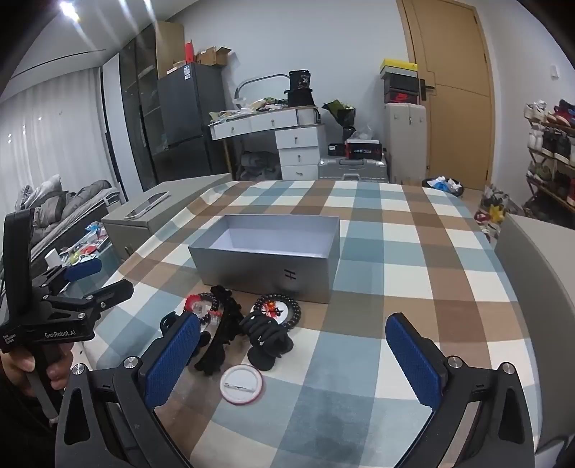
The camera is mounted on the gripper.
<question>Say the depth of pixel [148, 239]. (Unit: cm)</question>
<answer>42.8</answer>
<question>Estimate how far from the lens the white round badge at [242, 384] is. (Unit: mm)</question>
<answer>172</answer>
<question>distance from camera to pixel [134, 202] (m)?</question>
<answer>0.652</answer>
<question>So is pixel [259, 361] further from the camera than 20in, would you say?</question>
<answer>No</answer>
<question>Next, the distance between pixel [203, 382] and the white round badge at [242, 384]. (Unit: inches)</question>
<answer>1.6</answer>
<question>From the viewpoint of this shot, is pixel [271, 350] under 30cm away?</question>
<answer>Yes</answer>
